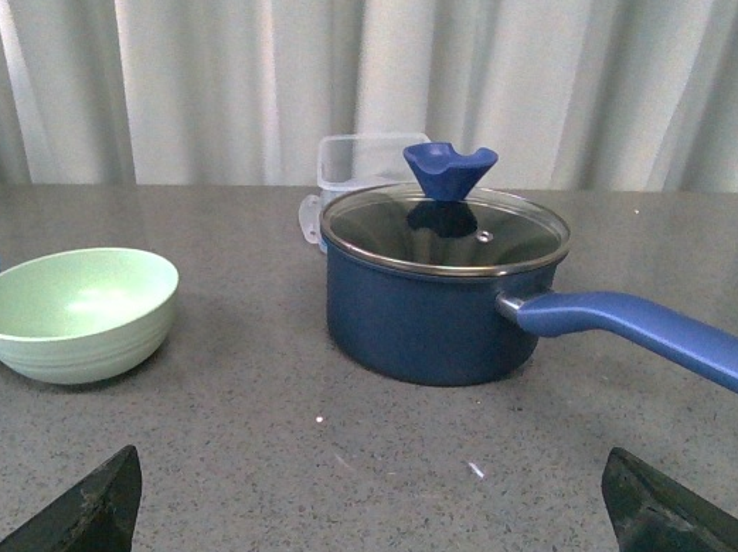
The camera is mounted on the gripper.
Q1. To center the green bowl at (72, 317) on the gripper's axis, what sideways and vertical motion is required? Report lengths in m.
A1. left by 0.196 meters; down by 0.137 meters

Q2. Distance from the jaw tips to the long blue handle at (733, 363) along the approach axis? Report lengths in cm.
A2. approximately 12.3 centimeters

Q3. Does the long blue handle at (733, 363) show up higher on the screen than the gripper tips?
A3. yes

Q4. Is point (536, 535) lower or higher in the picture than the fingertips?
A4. lower

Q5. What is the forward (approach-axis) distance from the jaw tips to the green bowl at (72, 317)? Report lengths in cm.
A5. approximately 30.8 centimeters

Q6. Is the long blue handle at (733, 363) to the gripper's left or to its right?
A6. right

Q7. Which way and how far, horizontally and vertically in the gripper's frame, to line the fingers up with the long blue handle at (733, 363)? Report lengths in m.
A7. right by 0.168 meters; down by 0.058 meters

